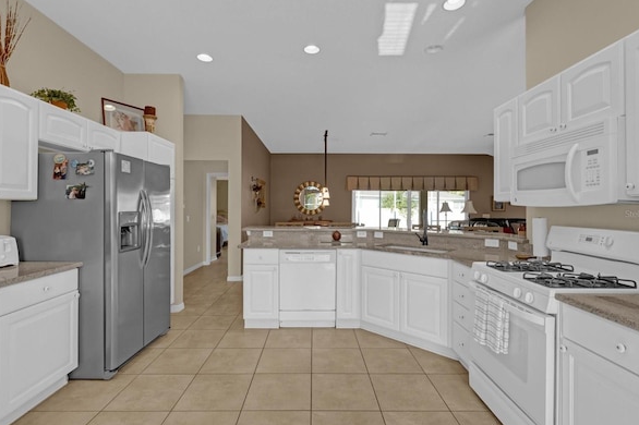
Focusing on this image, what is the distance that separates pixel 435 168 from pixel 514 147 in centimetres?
679

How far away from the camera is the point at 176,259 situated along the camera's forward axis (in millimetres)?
3896

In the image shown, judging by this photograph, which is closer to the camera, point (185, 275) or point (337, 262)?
point (337, 262)

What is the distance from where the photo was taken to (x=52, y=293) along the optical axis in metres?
2.13

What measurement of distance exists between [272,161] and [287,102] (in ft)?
12.9

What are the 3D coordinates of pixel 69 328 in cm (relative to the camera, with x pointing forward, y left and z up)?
(227, 176, -82)

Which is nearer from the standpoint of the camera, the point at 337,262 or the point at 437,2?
the point at 437,2

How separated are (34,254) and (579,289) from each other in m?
3.40

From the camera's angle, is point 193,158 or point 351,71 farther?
point 193,158

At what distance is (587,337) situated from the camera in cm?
134

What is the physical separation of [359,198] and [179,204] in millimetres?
5748

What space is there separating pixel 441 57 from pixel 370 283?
2.49 meters

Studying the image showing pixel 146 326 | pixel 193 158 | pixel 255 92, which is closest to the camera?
pixel 146 326

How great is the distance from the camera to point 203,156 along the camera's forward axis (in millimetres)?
5392

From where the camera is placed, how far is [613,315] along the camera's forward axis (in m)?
1.20

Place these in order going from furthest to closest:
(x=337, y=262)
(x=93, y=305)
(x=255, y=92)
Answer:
(x=255, y=92), (x=337, y=262), (x=93, y=305)

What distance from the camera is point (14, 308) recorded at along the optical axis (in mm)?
1861

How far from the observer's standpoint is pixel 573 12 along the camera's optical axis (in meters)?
2.21

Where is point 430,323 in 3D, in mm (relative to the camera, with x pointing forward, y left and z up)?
(2837, -965, -967)

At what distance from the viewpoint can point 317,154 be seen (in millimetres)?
8599

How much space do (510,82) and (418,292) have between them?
122 inches

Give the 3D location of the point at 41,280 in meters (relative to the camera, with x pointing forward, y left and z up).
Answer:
(2.04, 1.76, -0.43)

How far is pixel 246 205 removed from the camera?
18.8ft
